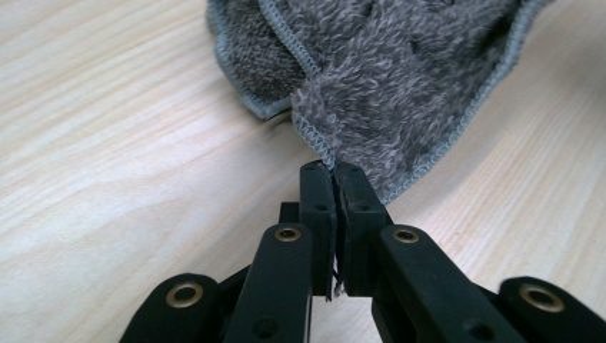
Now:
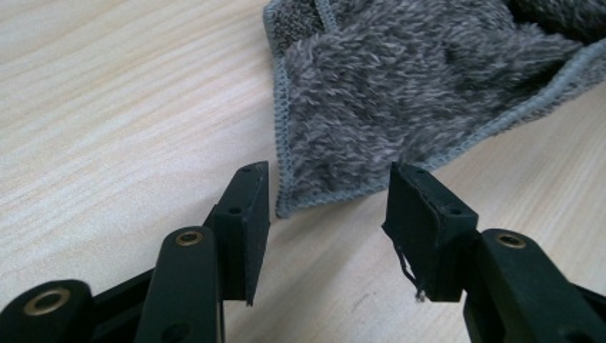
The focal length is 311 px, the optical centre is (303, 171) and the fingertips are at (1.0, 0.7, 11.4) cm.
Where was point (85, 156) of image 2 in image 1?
[24, 167]
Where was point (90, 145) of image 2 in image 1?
[29, 155]
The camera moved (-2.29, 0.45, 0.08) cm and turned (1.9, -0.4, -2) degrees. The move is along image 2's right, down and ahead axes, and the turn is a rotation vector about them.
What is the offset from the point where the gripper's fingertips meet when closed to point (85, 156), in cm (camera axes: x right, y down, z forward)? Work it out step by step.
Match in image 1: (24, 167)
Lens distortion: small
With the camera's turn undone = (24, 167) rotated by (-1.9, 0.4, 2) degrees = (28, 168)
Shift in x = 28 - 85 = -57 px
Pixels from centre = 28 - 303 = -275 px
Depth = (focal length * move right - pixels from centre * move ahead) / shift = (311 * (-2.29) - (-275) * 0.08) / (-57) = (-712.19 - (-22)) / (-57) = -690.19 / (-57) = 12.1 cm
Right of the camera = (x - centre x) * depth / focal length = (85 - 303) * 12.1 / 311 = -8.5 cm
Down from the camera = (y - centre y) * depth / focal length = (156 - 171) * 12.1 / 311 = -0.6 cm
Offset = (right, down, depth) - fingertips = (-8.5, -0.6, 12.1) - (1.0, 0.7, 11.4) = (-9.5, -1.3, 0.7) cm
Is that point where the fingertips would close? no
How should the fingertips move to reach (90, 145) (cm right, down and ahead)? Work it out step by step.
Match in image 1: (29, 155)
Lens distortion: small
With the camera's turn undone = (29, 155) rotated by (-1.9, 0.4, 2) degrees = (34, 156)
Shift in x = 34 - 90 = -56 px
Pixels from centre = 34 - 303 = -269 px
Depth = (focal length * move right - pixels from centre * move ahead) / shift = (311 * (-2.29) - (-269) * 0.08) / (-56) = (-712.19 - (-21.52)) / (-56) = -690.67 / (-56) = 12.3 cm
Right of the camera = (x - centre x) * depth / focal length = (90 - 303) * 12.3 / 311 = -8.4 cm
Down from the camera = (y - centre y) * depth / focal length = (145 - 171) * 12.3 / 311 = -1.0 cm
Offset = (right, down, depth) - fingertips = (-8.4, -1.0, 12.3) - (1.0, 0.7, 11.4) = (-9.4, -1.7, 0.9) cm
Is that point where the fingertips would close? no
